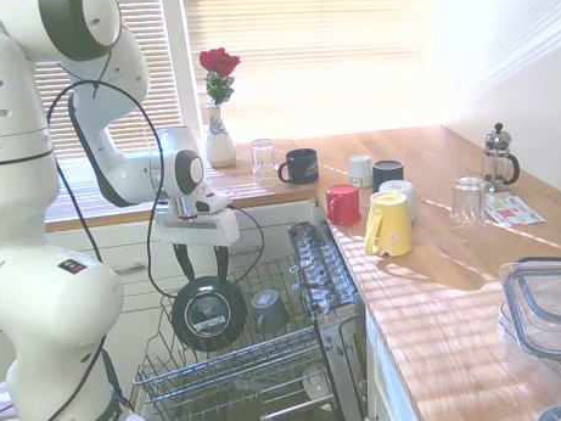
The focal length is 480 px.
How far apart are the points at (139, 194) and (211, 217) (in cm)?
15.2
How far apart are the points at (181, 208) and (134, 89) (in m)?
0.328
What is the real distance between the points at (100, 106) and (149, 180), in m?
0.188
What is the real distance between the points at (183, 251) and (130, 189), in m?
0.234
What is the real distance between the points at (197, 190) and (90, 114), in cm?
28.9
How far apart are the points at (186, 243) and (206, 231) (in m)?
0.094
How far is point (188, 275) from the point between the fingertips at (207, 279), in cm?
4.6
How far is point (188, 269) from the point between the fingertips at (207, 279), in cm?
4.9
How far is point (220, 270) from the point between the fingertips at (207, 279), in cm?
6.1
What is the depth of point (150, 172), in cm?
86.8
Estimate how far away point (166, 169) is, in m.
0.867
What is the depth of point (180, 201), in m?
0.978
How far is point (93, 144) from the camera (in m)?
0.798
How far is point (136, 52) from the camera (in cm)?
71.4
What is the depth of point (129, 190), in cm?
87.7
